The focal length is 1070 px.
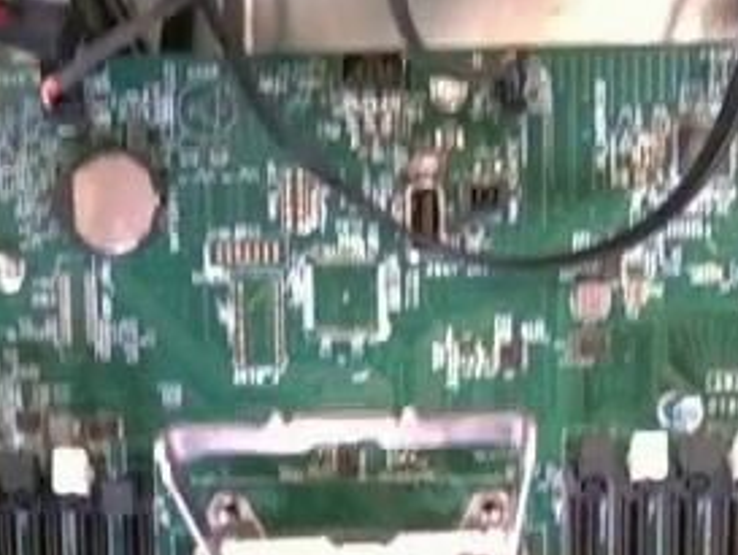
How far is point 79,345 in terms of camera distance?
0.744 ft

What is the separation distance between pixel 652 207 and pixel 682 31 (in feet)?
0.137

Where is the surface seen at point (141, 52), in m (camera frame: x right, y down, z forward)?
(-0.050, -0.049, 0.237)

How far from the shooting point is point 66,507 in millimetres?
215

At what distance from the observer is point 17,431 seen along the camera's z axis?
0.227m

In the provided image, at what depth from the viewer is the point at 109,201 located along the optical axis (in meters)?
0.221

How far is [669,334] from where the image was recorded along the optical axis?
22.6 cm

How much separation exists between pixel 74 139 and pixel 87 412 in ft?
0.191

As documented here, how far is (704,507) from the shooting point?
0.723 feet

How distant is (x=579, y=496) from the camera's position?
0.724ft

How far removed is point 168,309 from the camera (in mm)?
227

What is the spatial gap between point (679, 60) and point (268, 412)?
112 millimetres

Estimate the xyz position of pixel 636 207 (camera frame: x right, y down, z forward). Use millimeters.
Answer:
(55, -14, 225)

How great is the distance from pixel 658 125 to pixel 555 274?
0.121 ft

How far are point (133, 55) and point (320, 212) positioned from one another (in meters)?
0.055

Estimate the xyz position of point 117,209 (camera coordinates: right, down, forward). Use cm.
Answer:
(-5.2, -1.4, 22.1)

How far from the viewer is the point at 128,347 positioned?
22.7cm

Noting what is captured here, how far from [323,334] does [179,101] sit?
0.057m
